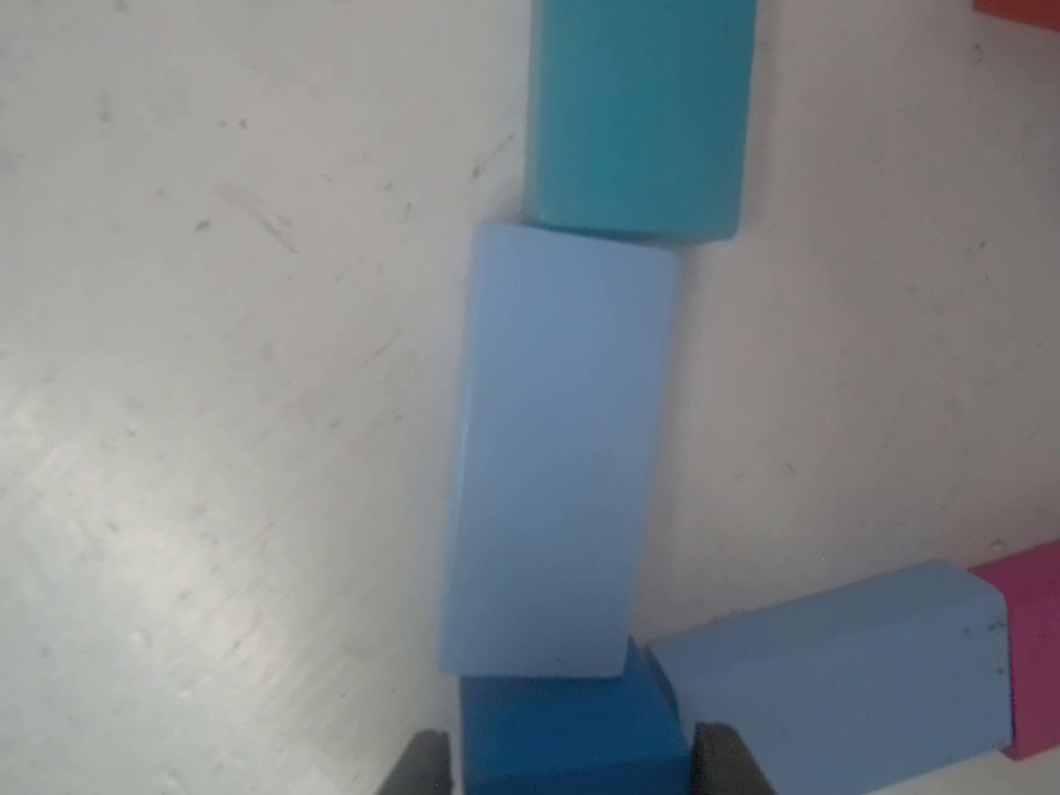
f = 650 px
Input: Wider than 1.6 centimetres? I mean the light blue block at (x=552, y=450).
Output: Yes.
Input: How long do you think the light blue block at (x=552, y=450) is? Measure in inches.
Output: Approximately 2.3 inches.
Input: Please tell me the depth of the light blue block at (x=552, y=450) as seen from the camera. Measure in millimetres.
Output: About 88 millimetres.
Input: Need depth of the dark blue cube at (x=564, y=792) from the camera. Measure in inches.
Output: Somewhere near 3.1 inches.
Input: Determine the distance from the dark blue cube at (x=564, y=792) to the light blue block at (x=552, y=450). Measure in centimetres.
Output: roughly 3.8 centimetres
